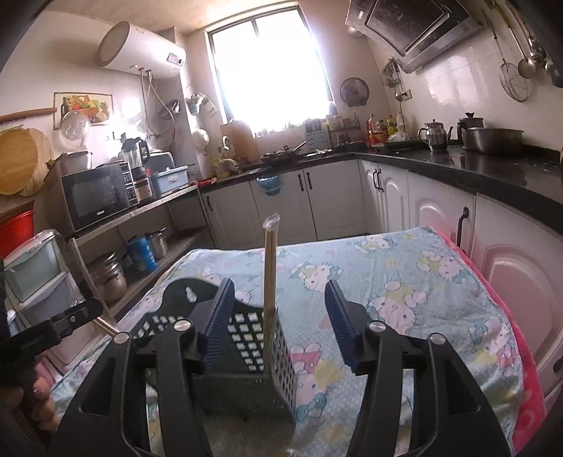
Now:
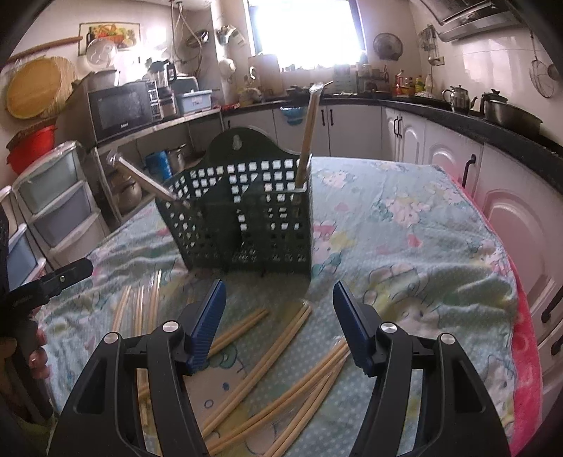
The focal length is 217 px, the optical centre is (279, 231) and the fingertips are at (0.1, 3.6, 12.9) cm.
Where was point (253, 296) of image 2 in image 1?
[238, 444]
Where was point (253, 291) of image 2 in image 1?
[237, 437]
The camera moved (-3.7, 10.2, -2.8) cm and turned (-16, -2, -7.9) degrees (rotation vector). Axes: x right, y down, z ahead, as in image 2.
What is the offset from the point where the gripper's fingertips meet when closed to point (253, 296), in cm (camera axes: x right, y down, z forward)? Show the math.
Match in image 1: (238, 444)
Lens distortion: too large to triangulate
Estimated depth ≈ 22.9 cm
Right of the camera ≈ -2.9 cm
Down from the camera ≈ 7.2 cm
Offset = (right, down, depth) − fingertips = (-2.9, 7.2, 22.9) − (0.1, 3.6, 12.9) = (-3.0, 3.6, 10.0) cm
Between the fingers? no
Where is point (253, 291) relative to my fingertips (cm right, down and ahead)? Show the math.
Match in image 1: (237, 437)
Lens distortion: too large to triangulate
Estimated depth ≈ 23.5 cm
Right of the camera ≈ -2.9 cm
Down from the camera ≈ 6.7 cm
Offset = (right, down, depth) − fingertips = (-2.9, 6.7, 23.5) − (0.1, 3.6, 12.9) = (-3.0, 3.1, 10.6) cm
Between the fingers? no
